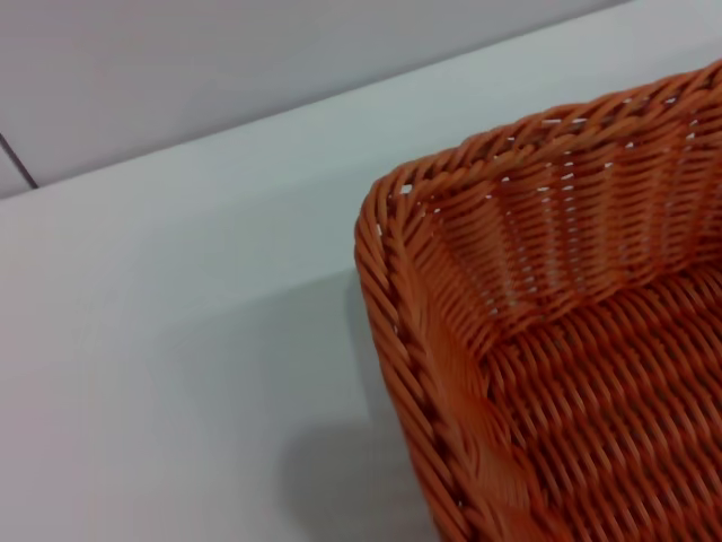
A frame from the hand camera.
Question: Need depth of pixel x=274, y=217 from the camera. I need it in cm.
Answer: Approx. 41.3 cm

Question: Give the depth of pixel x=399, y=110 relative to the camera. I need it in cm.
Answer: Approx. 44.9 cm

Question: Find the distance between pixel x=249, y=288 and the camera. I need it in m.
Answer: Approx. 0.386 m

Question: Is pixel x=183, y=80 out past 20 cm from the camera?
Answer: Yes

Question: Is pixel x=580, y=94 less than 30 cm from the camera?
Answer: No

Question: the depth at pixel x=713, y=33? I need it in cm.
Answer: Approx. 44.4 cm

